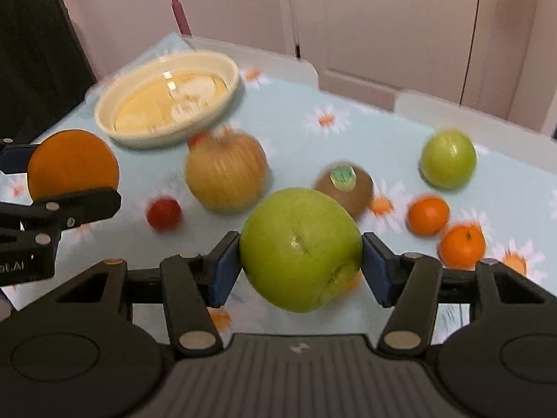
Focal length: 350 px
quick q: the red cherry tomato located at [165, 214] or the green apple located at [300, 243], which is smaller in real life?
the red cherry tomato
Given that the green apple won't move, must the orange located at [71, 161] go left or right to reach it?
right
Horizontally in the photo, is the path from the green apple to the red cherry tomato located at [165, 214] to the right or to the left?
left
